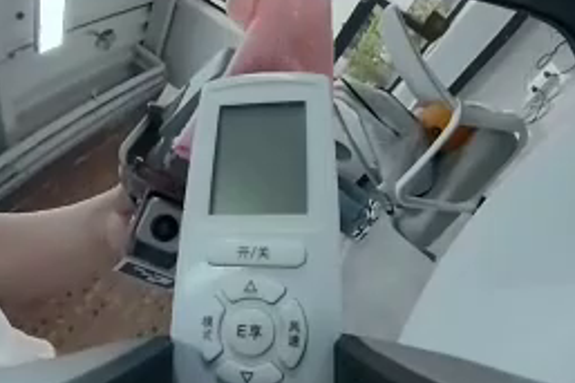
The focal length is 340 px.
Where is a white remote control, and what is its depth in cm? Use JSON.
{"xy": [258, 258], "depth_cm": 9.6}
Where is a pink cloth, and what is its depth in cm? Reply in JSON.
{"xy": [278, 3], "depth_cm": 14.1}
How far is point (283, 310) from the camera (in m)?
0.091
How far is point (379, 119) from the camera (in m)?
0.945
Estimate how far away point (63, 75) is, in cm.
241.0
